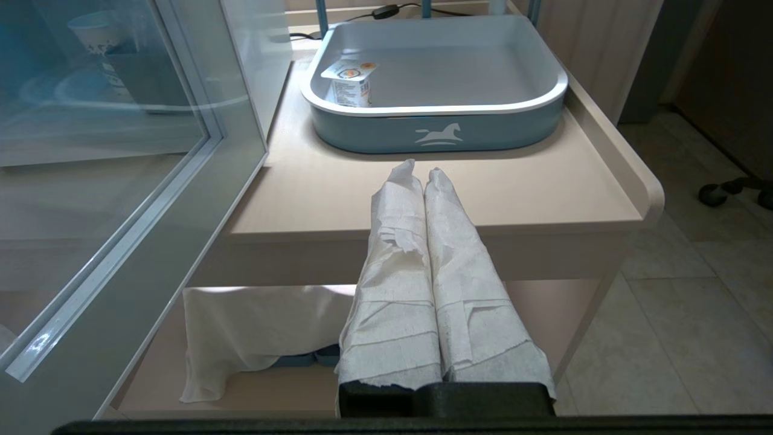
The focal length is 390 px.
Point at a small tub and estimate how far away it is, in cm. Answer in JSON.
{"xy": [350, 84], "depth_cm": 51.4}
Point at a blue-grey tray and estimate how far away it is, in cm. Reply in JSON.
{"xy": [435, 129], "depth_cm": 47.0}
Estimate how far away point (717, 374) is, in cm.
115.7
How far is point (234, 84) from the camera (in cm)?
41.5
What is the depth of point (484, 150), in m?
0.489
